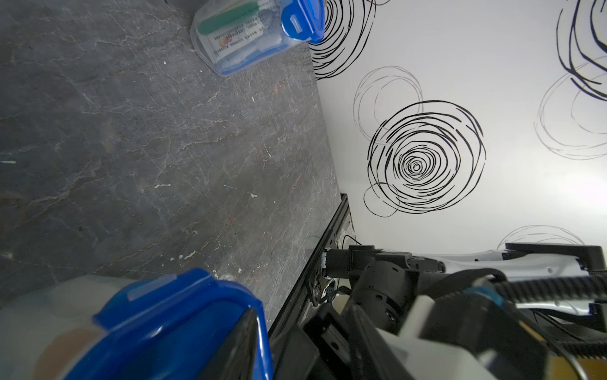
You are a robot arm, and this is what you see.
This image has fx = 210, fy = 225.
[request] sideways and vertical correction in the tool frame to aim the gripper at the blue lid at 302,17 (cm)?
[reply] right: 0.1 and up: 13.6
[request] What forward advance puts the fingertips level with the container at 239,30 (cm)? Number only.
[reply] 21.9
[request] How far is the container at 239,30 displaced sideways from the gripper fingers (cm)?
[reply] left: 6.8
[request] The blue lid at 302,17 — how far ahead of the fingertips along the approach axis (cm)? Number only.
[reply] 19.1
